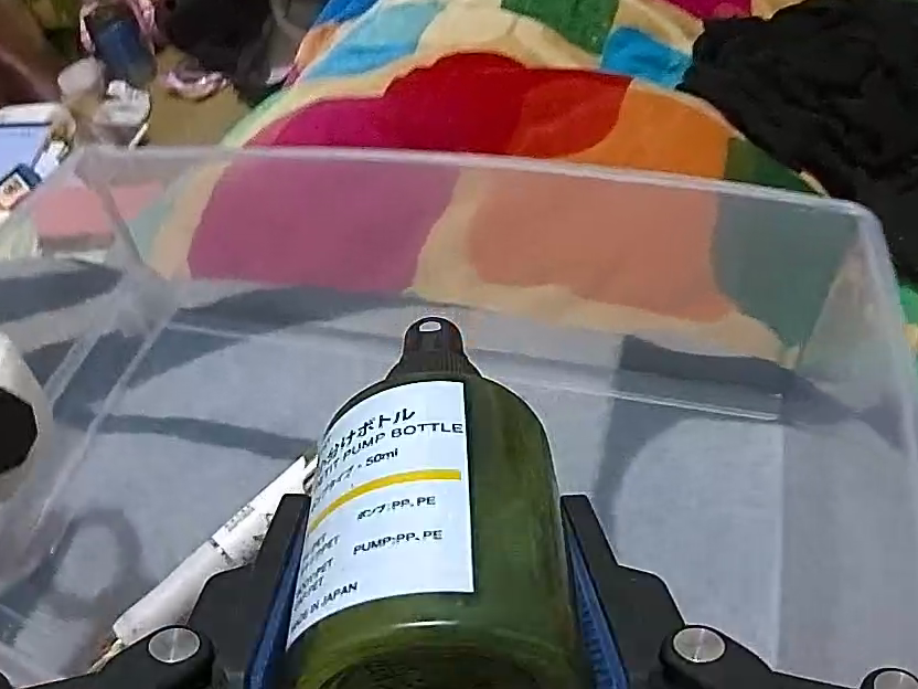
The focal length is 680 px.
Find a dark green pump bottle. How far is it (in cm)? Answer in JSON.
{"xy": [431, 629], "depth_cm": 7.2}
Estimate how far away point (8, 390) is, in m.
0.131
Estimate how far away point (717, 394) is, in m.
0.205
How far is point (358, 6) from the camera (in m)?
0.643
